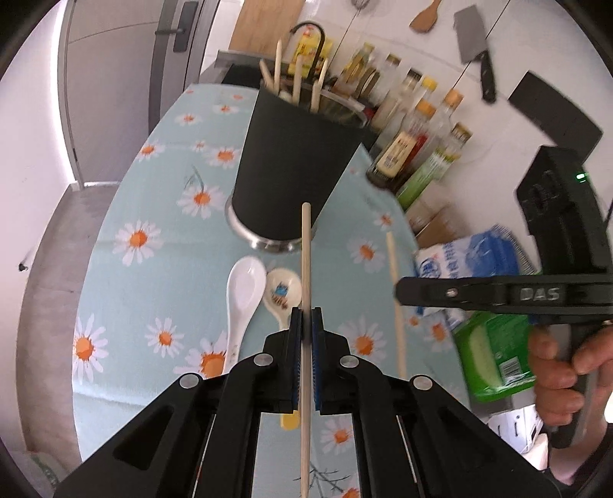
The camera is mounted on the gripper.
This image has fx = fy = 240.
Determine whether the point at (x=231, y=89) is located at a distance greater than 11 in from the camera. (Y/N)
Y
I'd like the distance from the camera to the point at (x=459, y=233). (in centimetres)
About 31.3 cm
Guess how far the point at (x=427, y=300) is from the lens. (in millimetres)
About 137 mm
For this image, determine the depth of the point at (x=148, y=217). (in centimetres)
About 23.3 cm
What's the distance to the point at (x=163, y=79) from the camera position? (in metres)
About 0.754 m
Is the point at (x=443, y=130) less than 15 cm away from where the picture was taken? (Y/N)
N
